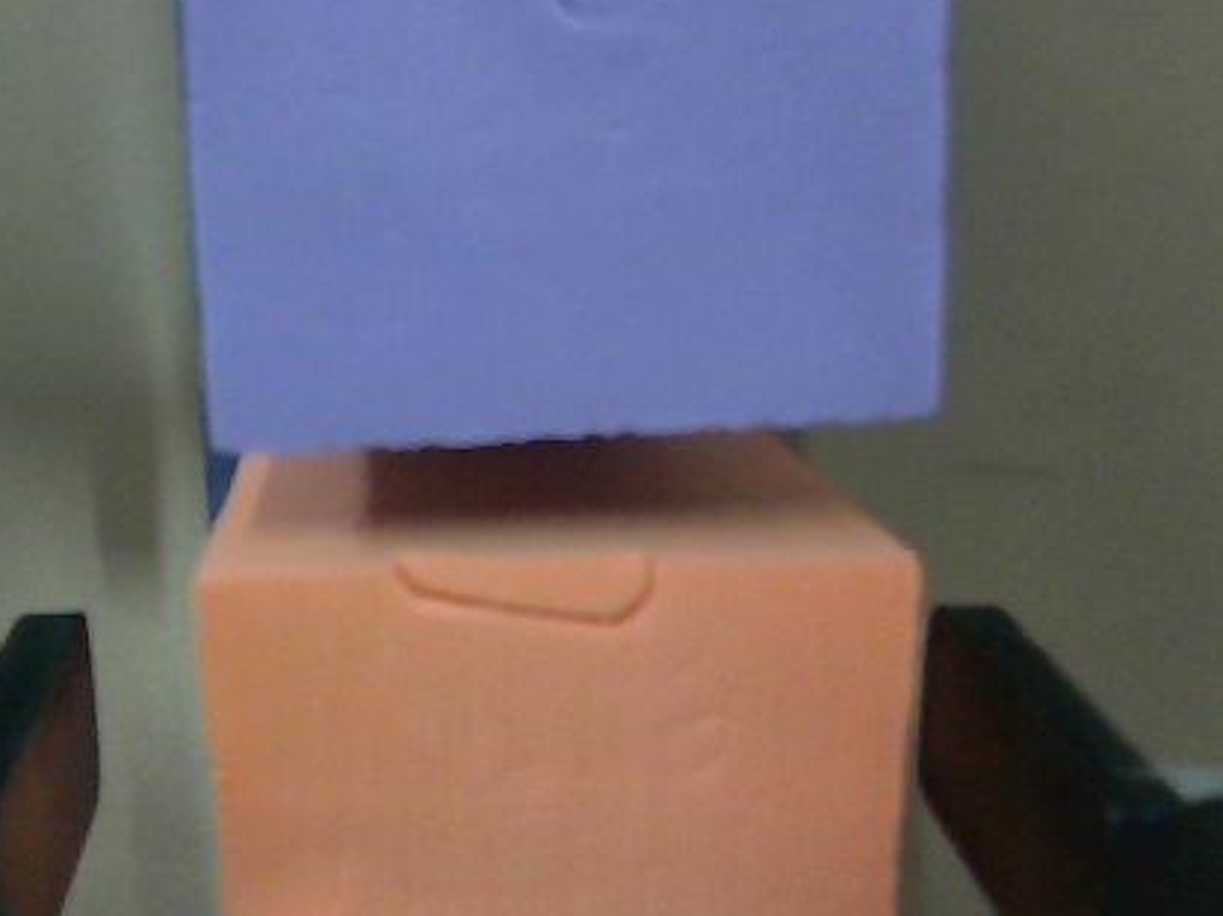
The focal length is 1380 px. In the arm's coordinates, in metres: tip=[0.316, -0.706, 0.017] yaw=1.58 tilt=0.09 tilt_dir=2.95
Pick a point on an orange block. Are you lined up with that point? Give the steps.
Orange block: pixel (556, 707)
Spot straight below the gripper: (508, 641)
Offset right in the picture: about 0.001 m
Offset up in the picture: about 0.011 m, ignoring height (the point only appears below the landing spot because of the viewpoint)
Picture right, in the arm's axes = (cos(yaw), sin(yaw)) = (cos(1.58), sin(1.58)) = (-0.009, 1.000)
Picture up, in the arm's axes = (-sin(yaw), cos(yaw)) = (-1.000, -0.009)
Move = offset right * picture right + offset up * picture up = 0.001 * (-0.009, 1.000) + 0.011 * (-1.000, -0.009) = (-0.011, 0.001) m
Target = tip + move = (0.316, -0.706) + (-0.011, 0.001) = (0.305, -0.705) m
Length of the move = sqrt((-0.011)^2 + 0.001^2) = 0.011 m
Lined up (within 0.02 m)? 0.011 < 0.02, so yes
